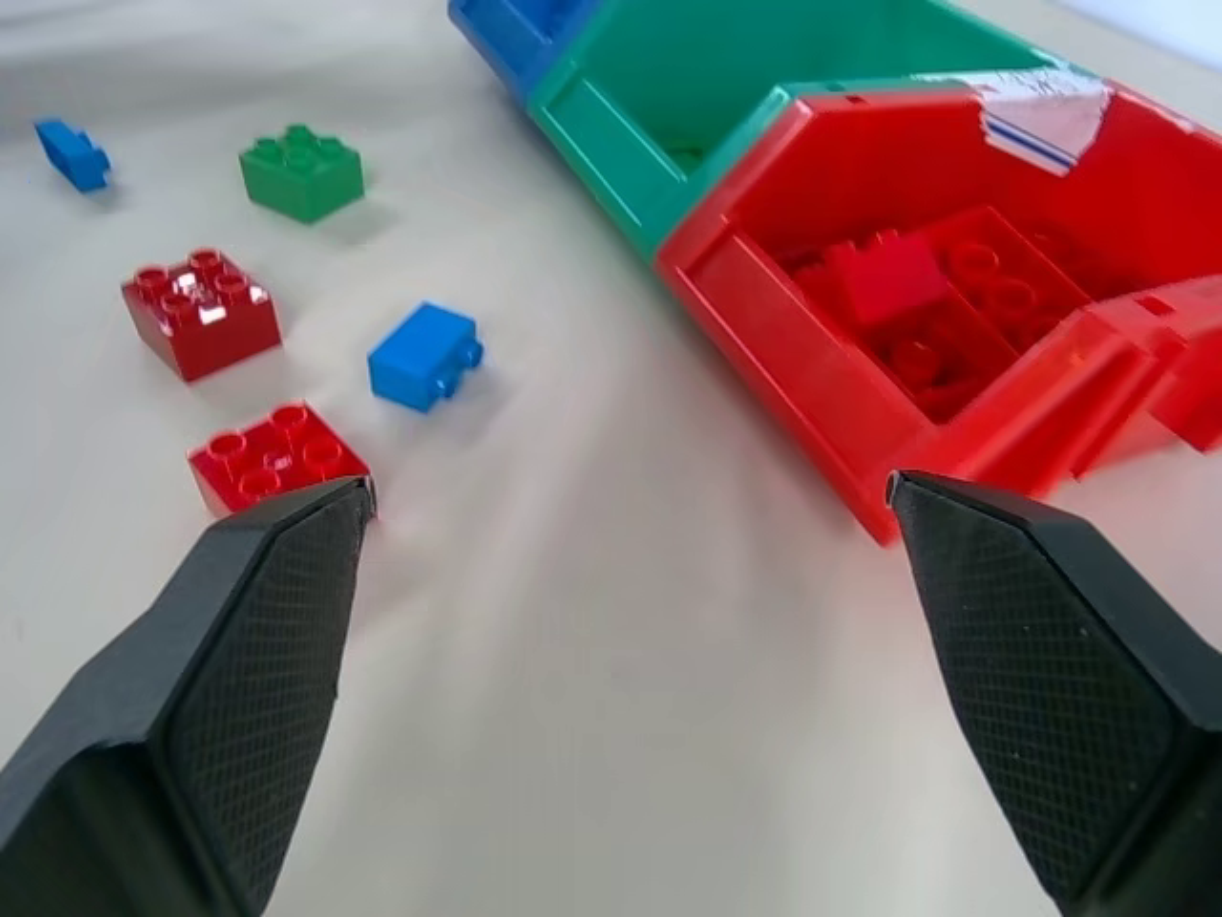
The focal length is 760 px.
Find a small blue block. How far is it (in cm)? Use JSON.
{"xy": [417, 367], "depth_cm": 22.2}
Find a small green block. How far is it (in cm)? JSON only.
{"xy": [302, 172], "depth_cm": 28.5}
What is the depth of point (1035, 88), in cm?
25.7
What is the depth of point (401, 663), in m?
0.172
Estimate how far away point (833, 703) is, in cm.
17.2
